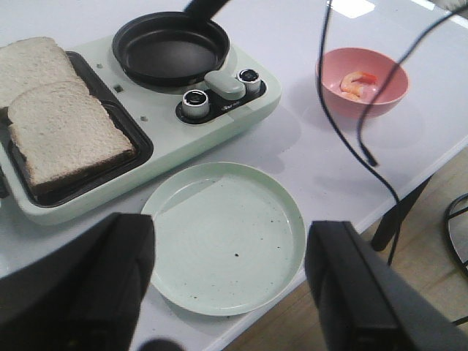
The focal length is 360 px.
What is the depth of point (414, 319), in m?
0.07
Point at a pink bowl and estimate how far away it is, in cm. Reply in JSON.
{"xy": [341, 61], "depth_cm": 56.8}
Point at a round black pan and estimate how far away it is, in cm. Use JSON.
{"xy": [163, 49], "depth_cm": 54.4}
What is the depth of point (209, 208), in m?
0.43
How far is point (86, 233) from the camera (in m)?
0.10
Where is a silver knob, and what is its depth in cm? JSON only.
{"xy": [195, 104], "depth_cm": 43.7}
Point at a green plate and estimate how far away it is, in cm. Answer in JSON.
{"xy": [229, 226], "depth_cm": 41.3}
